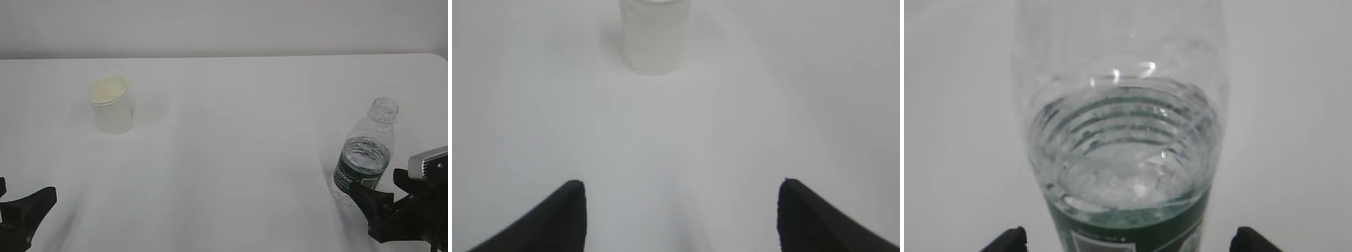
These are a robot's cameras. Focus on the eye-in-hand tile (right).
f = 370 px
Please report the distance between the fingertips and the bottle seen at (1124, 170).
10.7 centimeters
